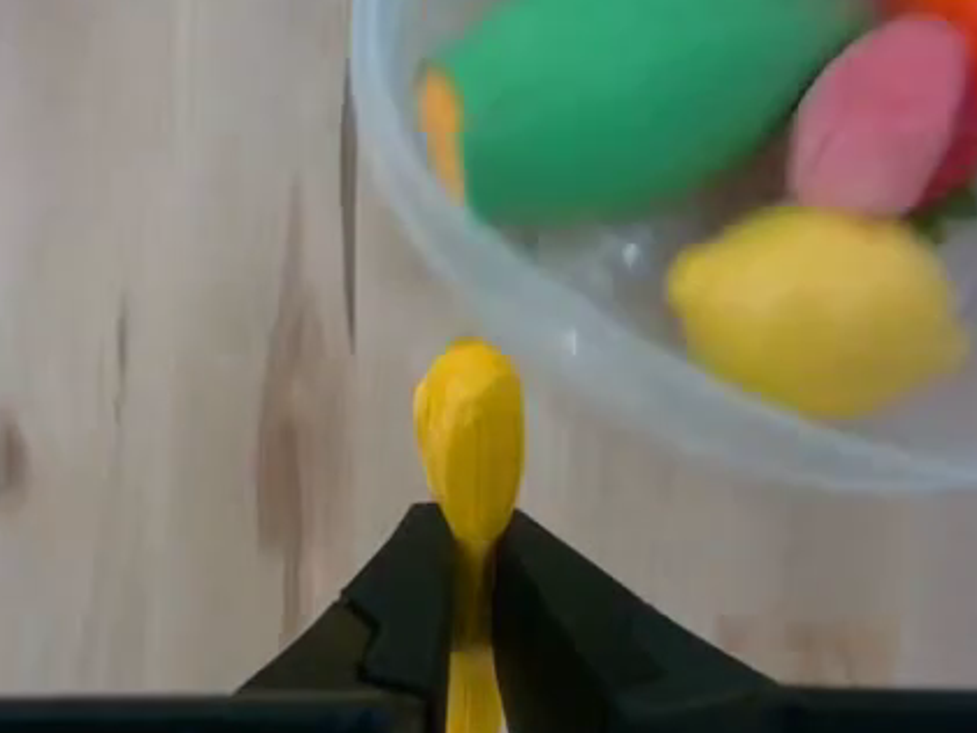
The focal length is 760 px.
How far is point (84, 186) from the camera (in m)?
0.200
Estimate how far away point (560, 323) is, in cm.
16.2
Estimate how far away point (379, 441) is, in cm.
19.7
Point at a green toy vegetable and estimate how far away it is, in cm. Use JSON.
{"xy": [618, 86], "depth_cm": 15.2}
